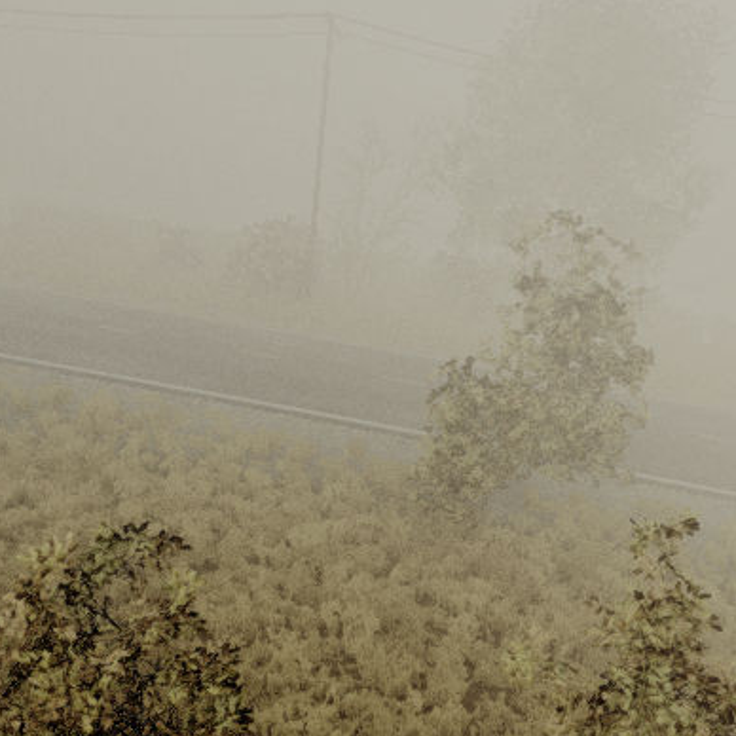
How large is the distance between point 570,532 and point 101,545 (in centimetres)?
1004

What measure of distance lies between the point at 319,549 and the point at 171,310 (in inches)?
687

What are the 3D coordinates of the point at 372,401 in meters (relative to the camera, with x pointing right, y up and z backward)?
(0.20, -1.03, -17.85)

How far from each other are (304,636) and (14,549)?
17.3 ft

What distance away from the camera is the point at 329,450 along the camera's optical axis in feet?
49.2

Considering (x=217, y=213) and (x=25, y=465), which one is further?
(x=217, y=213)

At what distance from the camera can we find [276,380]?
61.1 feet

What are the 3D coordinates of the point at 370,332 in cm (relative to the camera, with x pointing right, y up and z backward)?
(21, 142, -2623)

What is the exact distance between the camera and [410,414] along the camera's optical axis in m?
17.2

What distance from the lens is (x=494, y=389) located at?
1130 cm

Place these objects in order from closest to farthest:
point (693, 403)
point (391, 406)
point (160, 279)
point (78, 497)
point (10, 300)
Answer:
point (78, 497) → point (391, 406) → point (693, 403) → point (10, 300) → point (160, 279)

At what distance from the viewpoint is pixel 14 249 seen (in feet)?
108

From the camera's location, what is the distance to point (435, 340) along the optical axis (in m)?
24.5

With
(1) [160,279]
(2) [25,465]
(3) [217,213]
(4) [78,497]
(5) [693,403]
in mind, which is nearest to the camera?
(4) [78,497]

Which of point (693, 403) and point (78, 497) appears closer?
point (78, 497)

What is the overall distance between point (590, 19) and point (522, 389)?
17.0 m

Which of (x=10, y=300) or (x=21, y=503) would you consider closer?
(x=21, y=503)

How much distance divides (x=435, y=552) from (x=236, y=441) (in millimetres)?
5780

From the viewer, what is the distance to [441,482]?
456 inches

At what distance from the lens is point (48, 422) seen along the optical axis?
14549 mm

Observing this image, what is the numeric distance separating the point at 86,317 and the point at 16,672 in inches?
780

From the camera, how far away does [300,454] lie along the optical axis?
14.1 m

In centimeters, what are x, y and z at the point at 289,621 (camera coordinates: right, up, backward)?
(-122, -403, -951)
